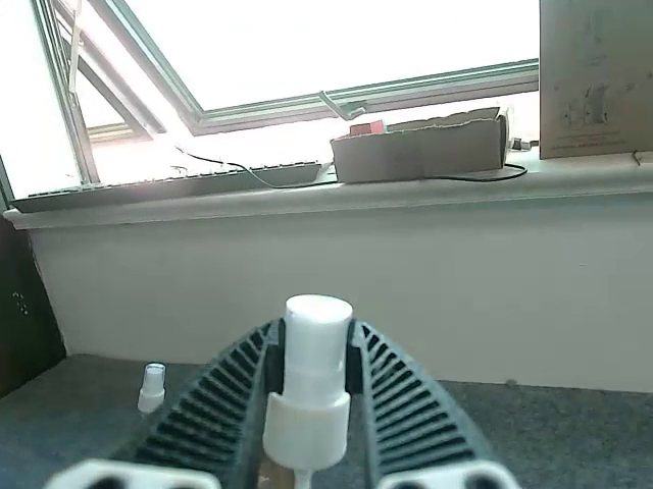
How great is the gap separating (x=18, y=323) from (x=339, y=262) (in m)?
0.550

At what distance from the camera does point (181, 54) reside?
99.9cm

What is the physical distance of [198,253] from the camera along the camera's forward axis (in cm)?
65.2

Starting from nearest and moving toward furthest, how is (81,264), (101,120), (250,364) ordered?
(250,364) < (81,264) < (101,120)

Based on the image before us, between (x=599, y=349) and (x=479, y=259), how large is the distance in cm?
16.5

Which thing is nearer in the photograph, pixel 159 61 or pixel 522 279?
pixel 522 279

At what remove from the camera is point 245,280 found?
2.103 ft

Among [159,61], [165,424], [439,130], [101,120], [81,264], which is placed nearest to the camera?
[165,424]

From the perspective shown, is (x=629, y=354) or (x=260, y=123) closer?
(x=629, y=354)

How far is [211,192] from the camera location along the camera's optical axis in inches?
23.04

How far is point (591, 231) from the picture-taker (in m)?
0.480

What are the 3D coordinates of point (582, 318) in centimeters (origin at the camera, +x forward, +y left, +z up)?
(51.0, -27.0, -8.1)

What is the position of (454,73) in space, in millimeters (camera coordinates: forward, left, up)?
(854, -216, 317)

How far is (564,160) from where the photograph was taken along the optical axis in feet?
1.572

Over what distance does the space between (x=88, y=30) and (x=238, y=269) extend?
68.4 cm

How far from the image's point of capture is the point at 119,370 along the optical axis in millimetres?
736

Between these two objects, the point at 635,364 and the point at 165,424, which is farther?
the point at 635,364

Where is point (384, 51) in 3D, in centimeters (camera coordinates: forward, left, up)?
(87.8, -8.8, 36.9)

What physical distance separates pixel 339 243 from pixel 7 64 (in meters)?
0.642

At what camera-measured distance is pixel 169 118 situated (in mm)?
1110

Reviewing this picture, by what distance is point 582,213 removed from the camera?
47.7 cm

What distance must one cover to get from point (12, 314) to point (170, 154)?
549 mm

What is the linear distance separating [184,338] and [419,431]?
2.246 feet
